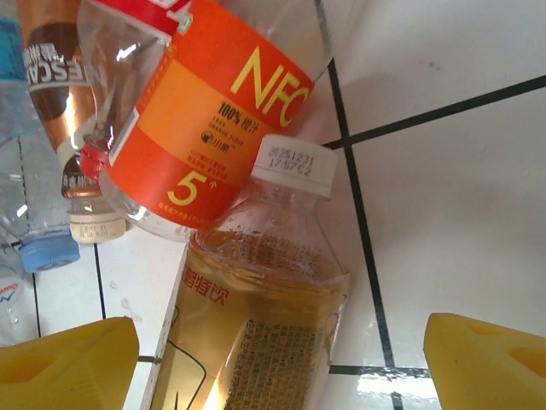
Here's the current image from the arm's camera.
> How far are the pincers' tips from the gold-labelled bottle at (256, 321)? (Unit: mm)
12 mm
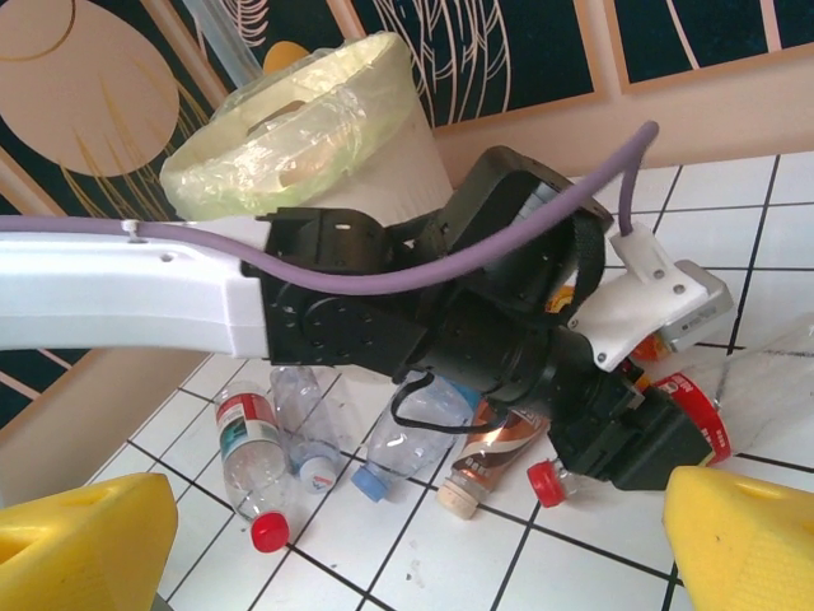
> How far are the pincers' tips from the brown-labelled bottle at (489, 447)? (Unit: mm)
325 mm
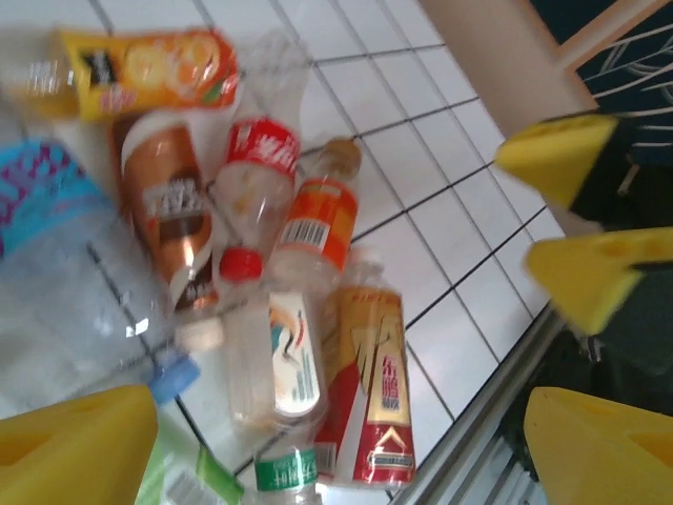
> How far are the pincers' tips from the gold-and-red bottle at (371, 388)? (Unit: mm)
202 mm
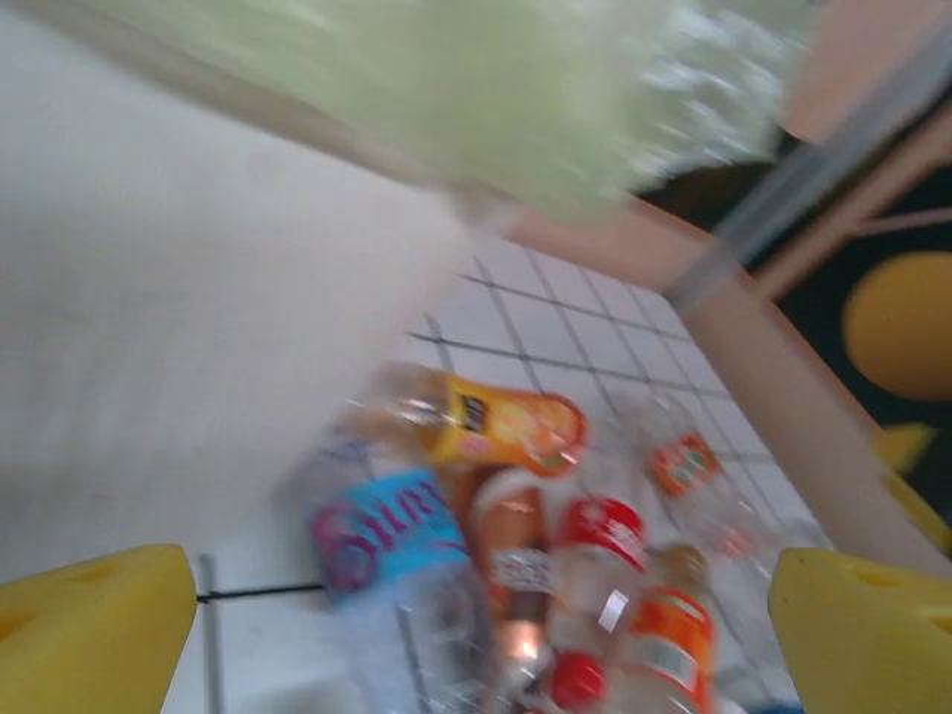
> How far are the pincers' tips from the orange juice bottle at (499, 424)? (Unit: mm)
292 mm
